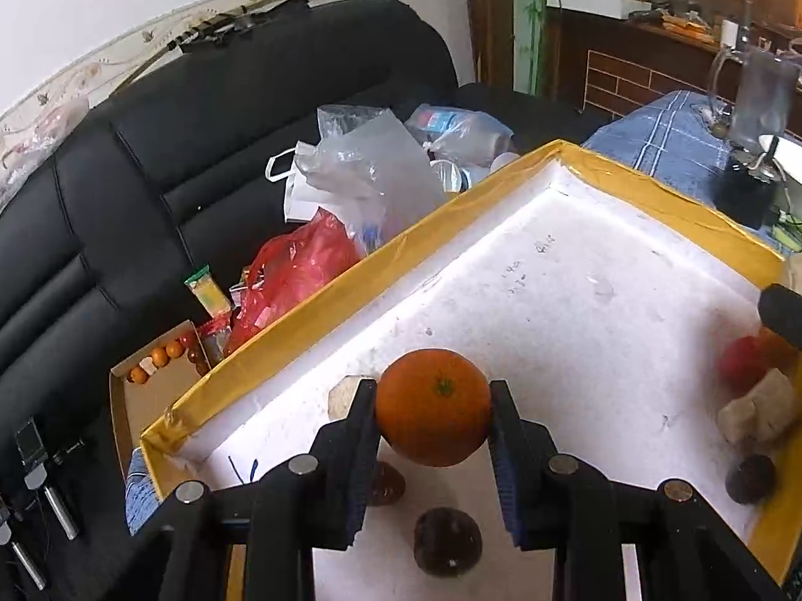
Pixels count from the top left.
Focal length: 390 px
The width across the orange at 431,408 works out to 3.1 cm.
Looking at the red fruit at 744,365 and the orange at 431,408, the one further back is the red fruit.
The segment joining the orange at 431,408 and the red fruit at 744,365 has a length of 17.2 cm.
